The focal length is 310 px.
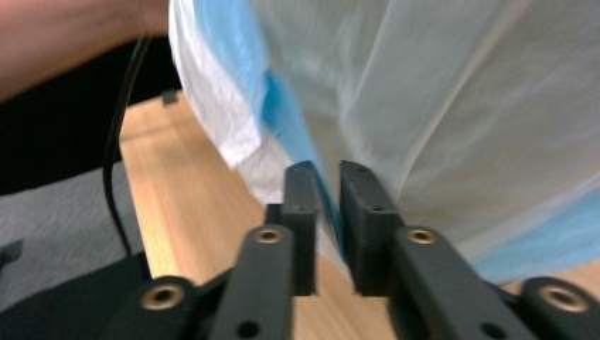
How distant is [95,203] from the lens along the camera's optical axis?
1.310 m

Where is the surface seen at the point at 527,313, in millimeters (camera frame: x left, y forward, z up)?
(-39, 52, -24)

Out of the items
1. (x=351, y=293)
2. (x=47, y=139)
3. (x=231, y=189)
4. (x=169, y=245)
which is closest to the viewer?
(x=351, y=293)

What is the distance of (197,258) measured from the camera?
214 millimetres

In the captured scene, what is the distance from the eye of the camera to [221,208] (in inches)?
9.86

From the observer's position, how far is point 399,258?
0.063m

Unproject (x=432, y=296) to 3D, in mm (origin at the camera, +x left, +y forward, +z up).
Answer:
(-22, 50, -21)

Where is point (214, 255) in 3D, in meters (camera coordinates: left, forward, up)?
(0.059, 0.213, -0.060)

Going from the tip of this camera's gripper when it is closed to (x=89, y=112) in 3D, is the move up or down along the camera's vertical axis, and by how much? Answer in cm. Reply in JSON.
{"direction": "up", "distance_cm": 19.2}

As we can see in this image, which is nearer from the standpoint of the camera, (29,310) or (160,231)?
(160,231)

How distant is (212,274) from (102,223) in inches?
48.93

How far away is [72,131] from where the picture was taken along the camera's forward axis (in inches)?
39.68

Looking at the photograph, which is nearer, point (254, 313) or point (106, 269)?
point (254, 313)

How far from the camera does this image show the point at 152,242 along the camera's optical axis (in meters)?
0.230

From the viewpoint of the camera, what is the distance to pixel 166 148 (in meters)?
0.340

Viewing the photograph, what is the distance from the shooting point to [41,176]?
3.419 ft

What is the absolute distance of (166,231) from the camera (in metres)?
0.238

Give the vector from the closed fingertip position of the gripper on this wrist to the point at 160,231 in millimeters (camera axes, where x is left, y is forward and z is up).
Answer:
(117, 127, -42)

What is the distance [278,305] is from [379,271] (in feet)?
0.116

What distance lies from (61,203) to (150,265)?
146.7 centimetres

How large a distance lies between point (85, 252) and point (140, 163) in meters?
1.030

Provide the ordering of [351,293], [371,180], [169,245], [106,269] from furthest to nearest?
1. [106,269]
2. [169,245]
3. [351,293]
4. [371,180]

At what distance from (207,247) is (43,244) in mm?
1312

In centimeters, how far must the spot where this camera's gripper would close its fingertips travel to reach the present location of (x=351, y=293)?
9.7

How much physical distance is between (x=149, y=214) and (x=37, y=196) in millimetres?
1576

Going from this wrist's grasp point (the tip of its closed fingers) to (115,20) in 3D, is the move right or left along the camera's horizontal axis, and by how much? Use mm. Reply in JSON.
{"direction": "left", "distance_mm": 149}
